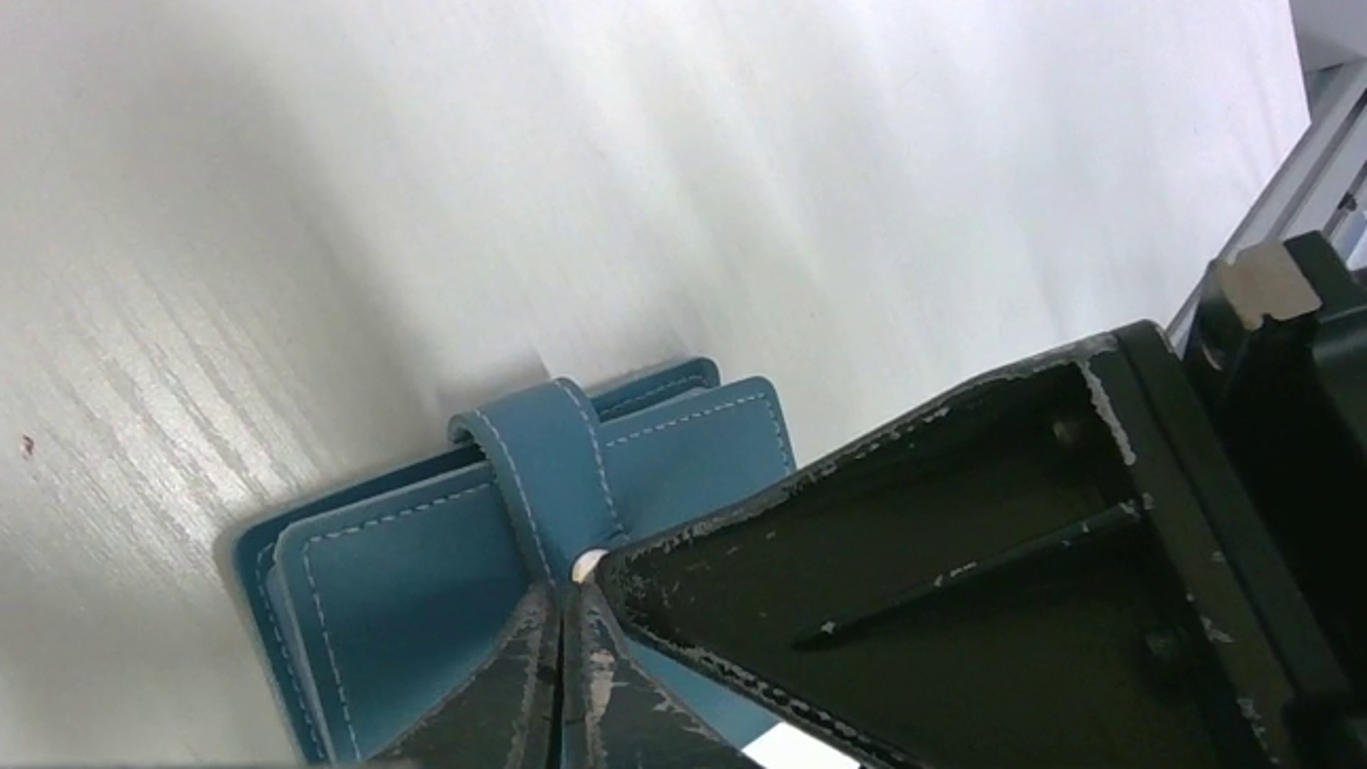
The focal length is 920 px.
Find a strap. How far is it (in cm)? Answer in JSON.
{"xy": [531, 429], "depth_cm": 14.9}
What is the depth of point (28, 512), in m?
0.124
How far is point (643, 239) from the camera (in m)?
0.184
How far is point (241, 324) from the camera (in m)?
0.140
